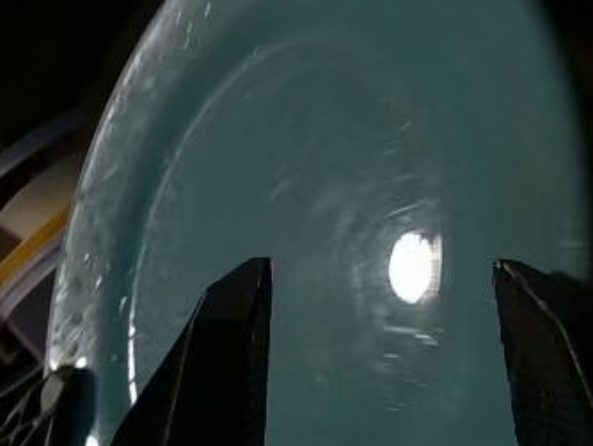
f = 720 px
[request] Need the closer of the spot at [229, 302] and the spot at [350, 333] to the camera.
[reply] The spot at [229, 302]
[request] Check which of the spot at [34, 159] and the spot at [451, 230] is farther from the camera.
[reply] The spot at [34, 159]
[request] More than 7 cm between the camera and the spot at [434, 436]?
[reply] Yep
[request] which is deeper the spot at [560, 402] or the spot at [18, 409]
[reply] The spot at [18, 409]
[request] Between the spot at [451, 230] and the spot at [350, 333], what's the distance?
[reply] Approx. 3.6 cm
[request] Estimate, in the real 3D scene, the distance from the spot at [34, 159] to the spot at [18, 409].
[reply] Approx. 49.6 cm
[request] The spot at [560, 402] to the spot at [229, 302], how far?
[reply] Approx. 4.2 cm
